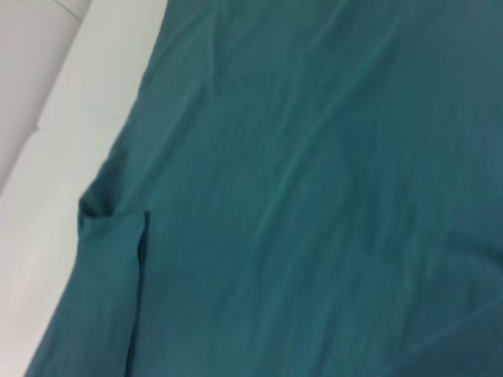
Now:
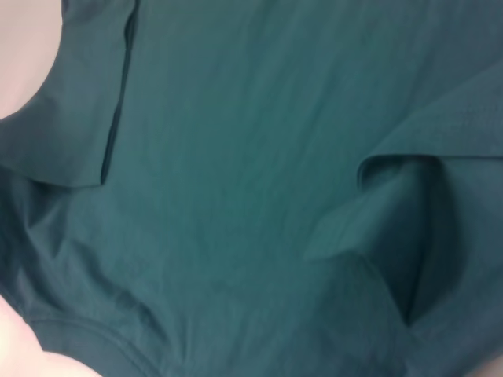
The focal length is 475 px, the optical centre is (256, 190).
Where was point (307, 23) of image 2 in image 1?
[305, 261]
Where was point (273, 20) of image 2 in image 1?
[274, 254]
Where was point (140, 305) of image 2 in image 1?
out of view
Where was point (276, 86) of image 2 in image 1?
[284, 319]
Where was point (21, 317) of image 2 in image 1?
out of view
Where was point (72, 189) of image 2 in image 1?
out of view
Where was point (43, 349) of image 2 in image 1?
out of view
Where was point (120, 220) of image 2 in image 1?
out of view
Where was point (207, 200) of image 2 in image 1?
out of view
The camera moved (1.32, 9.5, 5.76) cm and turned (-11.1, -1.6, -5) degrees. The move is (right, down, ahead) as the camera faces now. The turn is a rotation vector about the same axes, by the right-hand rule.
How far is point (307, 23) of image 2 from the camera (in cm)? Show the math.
Match in image 1: (305, 261)
Lens distortion: small
Without the rotation = (305, 261) rotated by (11.1, 1.6, 5) degrees = (316, 173)
Disparity in y = 173 - 23 = 150 px
Pixels from centre = 173 - 190 = -17 px
Depth = (focal length · move down - pixels from centre · move ahead) / disparity = (475 · 9.5 - (-17) · 5.76) / 150 = (4512.5 - (-97.92)) / 150 = 4610.42 / 150 = 30.7 cm
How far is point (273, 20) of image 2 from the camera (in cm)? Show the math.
Match in image 1: (274, 254)
Lens distortion: small
Without the rotation = (274, 254) rotated by (11.1, 1.6, 5) degrees = (286, 164)
Disparity in y = 164 - 20 = 144 px
Pixels from centre = 164 - 190 = -26 px
Depth = (focal length · move down - pixels from centre · move ahead) / disparity = (475 · 9.5 - (-26) · 5.76) / 144 = (4512.5 - (-149.76)) / 144 = 4662.26 / 144 = 32.4 cm
